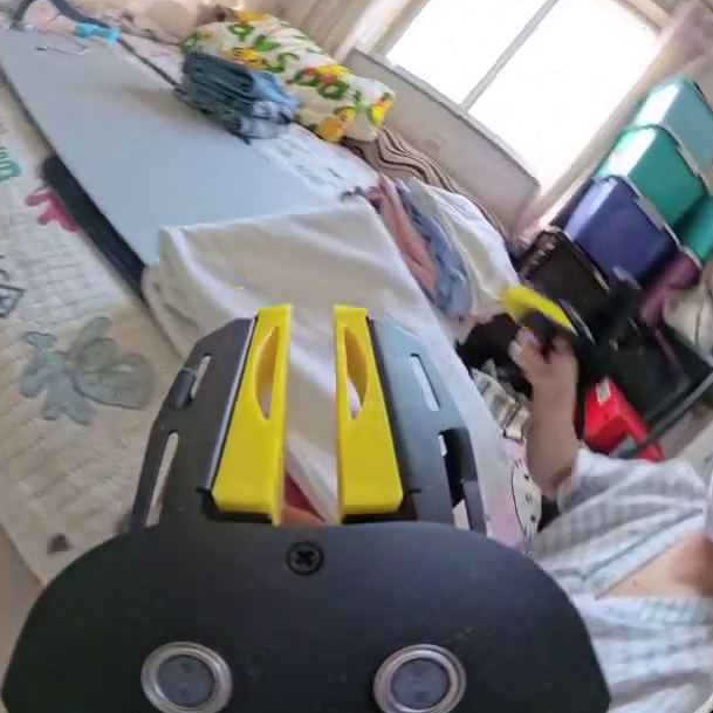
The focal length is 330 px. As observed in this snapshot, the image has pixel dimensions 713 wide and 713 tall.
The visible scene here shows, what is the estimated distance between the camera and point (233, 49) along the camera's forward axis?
114.5cm

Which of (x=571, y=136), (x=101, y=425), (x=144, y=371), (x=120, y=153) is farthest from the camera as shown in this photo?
(x=571, y=136)

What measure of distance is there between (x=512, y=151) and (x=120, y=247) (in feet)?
8.004

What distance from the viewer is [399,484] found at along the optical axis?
7.0 centimetres

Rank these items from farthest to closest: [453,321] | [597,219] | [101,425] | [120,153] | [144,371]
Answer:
[597,219] → [453,321] → [120,153] → [144,371] → [101,425]

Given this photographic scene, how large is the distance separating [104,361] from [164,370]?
0.166 feet

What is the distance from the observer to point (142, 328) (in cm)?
25.0

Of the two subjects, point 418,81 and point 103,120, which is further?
point 418,81

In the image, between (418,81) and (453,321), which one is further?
(418,81)

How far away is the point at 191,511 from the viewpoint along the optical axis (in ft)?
0.194

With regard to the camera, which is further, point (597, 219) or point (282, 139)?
point (597, 219)

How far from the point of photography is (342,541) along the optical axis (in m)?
0.054

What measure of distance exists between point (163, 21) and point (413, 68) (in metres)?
1.944

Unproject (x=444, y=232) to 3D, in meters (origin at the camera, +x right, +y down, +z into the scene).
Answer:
(0.234, -0.312, 0.798)

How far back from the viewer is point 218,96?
641mm

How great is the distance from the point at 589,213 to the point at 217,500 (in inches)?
71.75

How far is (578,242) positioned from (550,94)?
1414 mm

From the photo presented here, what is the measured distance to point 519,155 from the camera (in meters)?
1.901

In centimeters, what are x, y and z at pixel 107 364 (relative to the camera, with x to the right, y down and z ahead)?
(-19.3, 1.3, 21.1)

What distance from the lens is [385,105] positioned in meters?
1.594

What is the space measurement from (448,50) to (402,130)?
869 millimetres

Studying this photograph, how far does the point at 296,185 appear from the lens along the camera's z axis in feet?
2.385

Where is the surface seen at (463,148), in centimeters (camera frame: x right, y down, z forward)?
(77.3, -137.4, 189.7)
